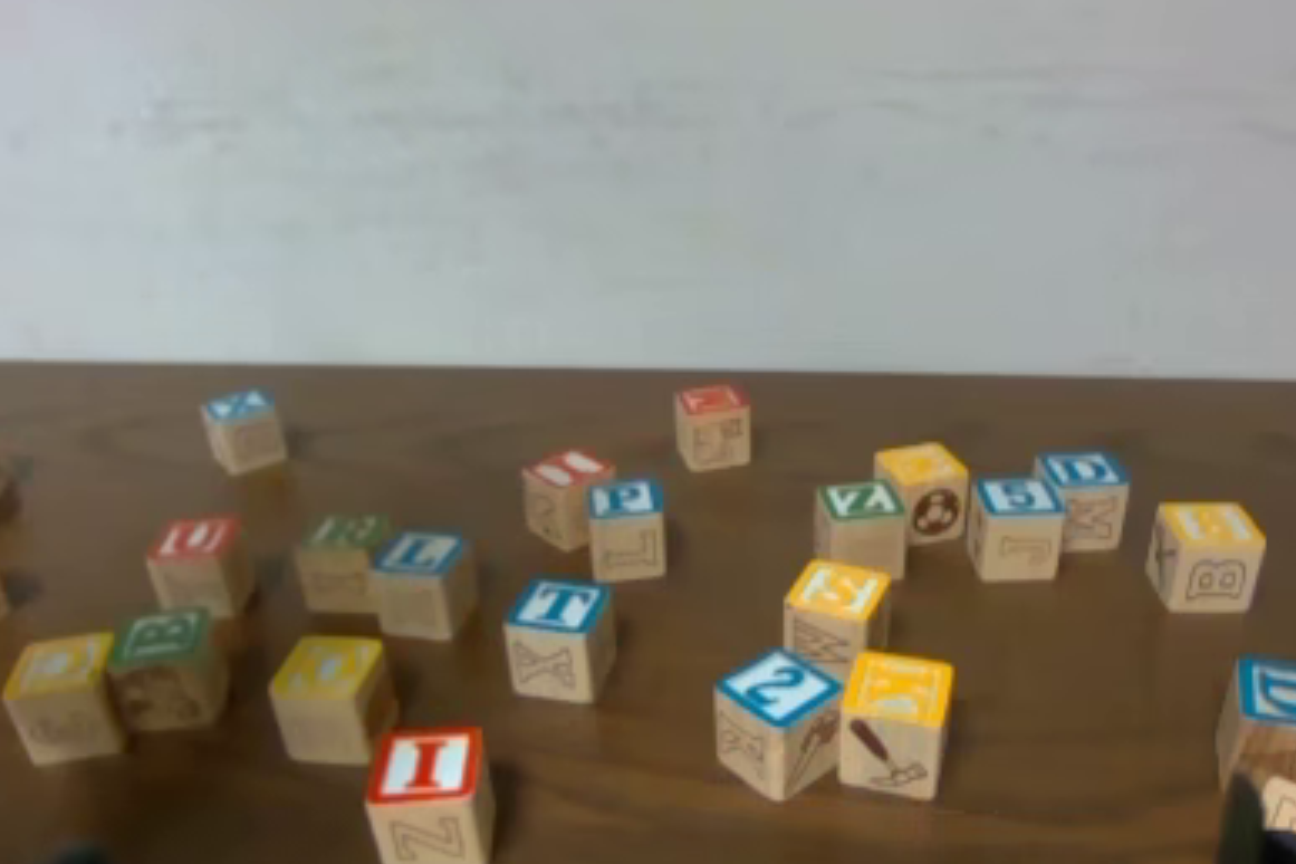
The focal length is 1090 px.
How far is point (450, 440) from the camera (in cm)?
56.0
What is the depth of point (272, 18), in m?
0.561
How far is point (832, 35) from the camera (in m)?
0.522
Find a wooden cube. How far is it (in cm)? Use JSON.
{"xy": [426, 802], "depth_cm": 29.9}
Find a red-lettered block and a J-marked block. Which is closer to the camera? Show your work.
Red-lettered block: at (195, 557), depth ≈ 41.7 cm
J-marked block: at (1290, 721), depth ≈ 31.7 cm
Depths: 31.7 < 41.7
Closer to the camera: J-marked block
